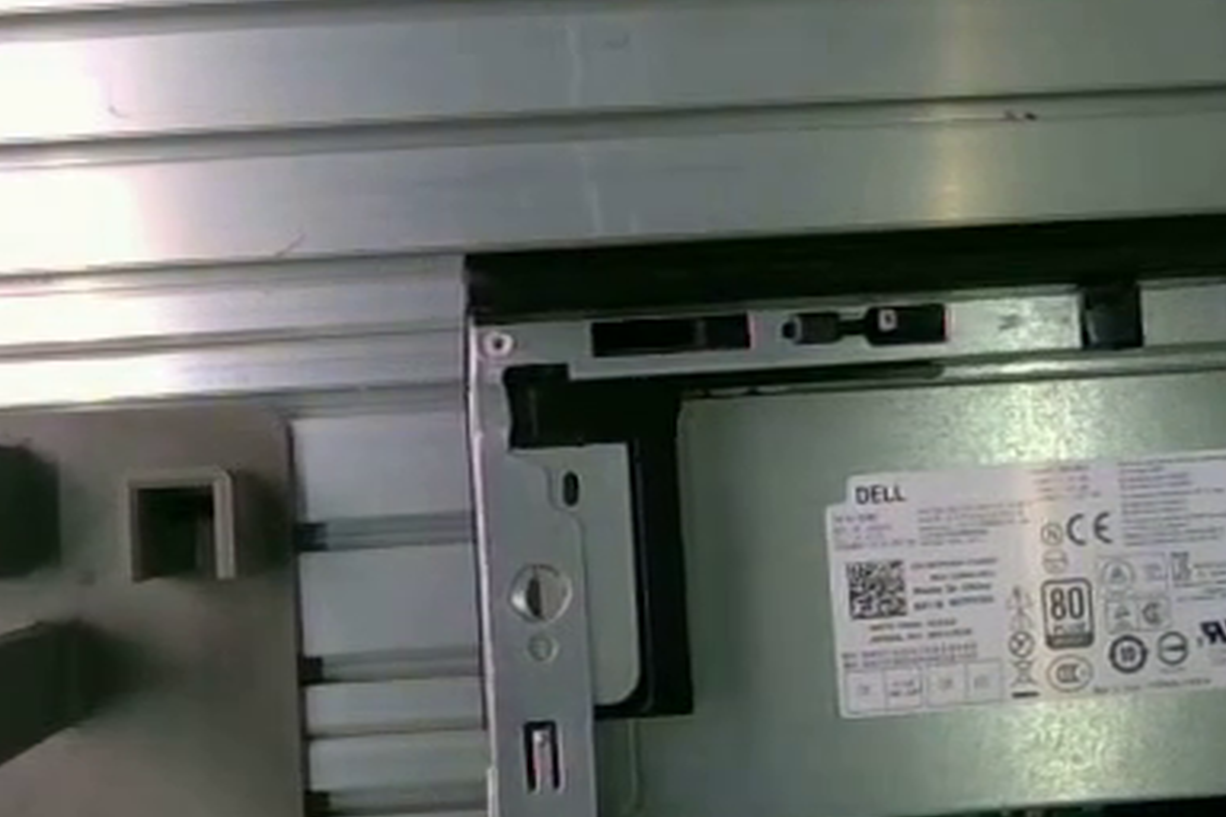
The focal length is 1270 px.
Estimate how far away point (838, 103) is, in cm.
38.8
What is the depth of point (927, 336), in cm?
21.4
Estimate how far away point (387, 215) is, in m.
0.383
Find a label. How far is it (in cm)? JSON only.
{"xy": [1010, 582], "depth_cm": 22.3}
